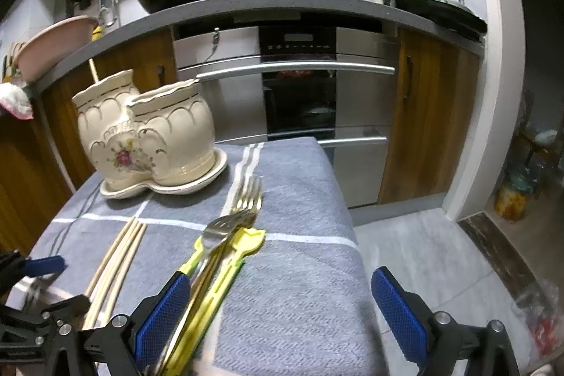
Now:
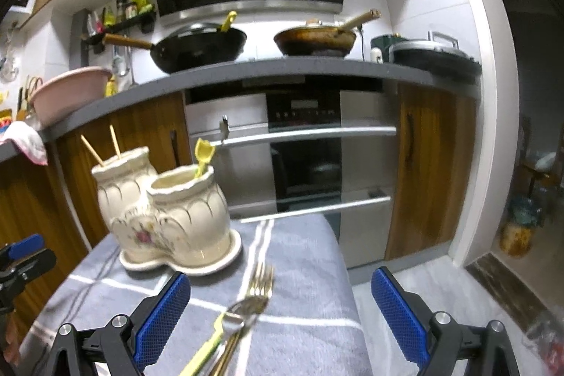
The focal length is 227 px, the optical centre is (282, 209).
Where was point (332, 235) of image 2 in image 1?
[325, 156]
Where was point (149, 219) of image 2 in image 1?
[129, 135]
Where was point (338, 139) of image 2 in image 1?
[333, 73]
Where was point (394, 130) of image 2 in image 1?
[392, 70]
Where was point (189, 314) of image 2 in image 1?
[167, 236]
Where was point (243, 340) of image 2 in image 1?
[226, 261]
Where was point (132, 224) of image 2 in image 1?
[111, 144]
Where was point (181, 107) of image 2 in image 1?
[169, 42]
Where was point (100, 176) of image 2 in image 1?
[80, 100]
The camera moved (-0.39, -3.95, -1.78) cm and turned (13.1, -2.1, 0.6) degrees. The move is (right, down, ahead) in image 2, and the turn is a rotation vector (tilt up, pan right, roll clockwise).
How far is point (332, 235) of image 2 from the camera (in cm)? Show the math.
Match in image 1: (325, 156)
Lens distortion: small
With the camera's turn undone = (325, 156) rotated by (-13.1, 2.1, -0.6) degrees = (332, 208)
Shift in y = 208 - 235 = -27 px
Pixels from centre = 208 - 209 = -1 px
Depth = (focal length * move down - pixels from centre * move ahead) / shift = (227 * (-3.95) - (-1) * (-1.78)) / (-27) = (-896.65 - 1.78) / (-27) = -898.43 / (-27) = 33.3 cm
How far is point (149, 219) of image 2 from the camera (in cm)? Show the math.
Match in image 1: (129, 135)
Lens distortion: too large to triangulate
Depth: about 21.7 cm
